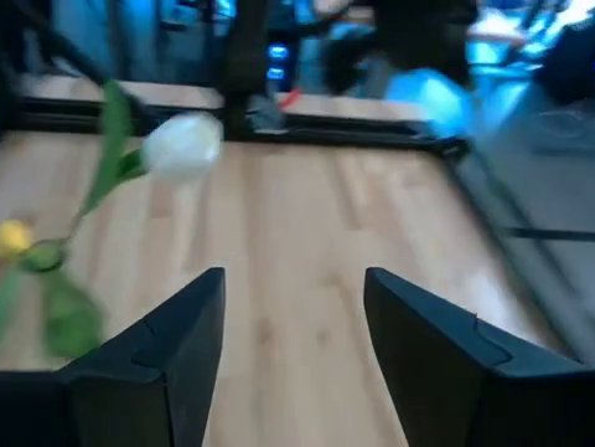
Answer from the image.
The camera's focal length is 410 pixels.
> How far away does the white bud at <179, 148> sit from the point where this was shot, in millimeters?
Depth: 186 millimeters.
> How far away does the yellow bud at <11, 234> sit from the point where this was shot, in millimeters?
Depth: 460 millimeters.
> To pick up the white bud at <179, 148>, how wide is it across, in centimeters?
3.8 centimeters
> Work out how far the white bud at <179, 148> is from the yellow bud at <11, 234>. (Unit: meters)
roughly 0.376 meters
